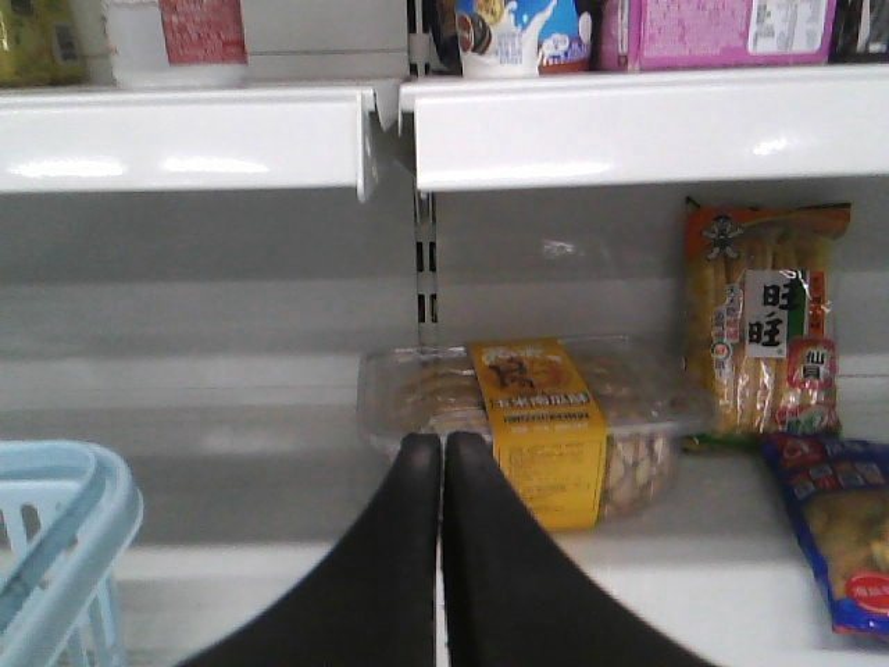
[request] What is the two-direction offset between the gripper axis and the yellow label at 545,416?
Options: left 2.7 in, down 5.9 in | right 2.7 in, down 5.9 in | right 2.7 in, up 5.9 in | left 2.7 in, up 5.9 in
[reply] right 2.7 in, down 5.9 in
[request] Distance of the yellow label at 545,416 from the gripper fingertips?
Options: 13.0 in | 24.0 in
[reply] 13.0 in
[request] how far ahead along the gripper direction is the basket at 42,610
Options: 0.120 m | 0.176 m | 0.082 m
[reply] 0.082 m
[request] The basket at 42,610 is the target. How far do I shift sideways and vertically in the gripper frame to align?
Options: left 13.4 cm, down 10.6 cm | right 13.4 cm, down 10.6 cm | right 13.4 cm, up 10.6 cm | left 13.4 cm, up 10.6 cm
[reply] left 13.4 cm, down 10.6 cm
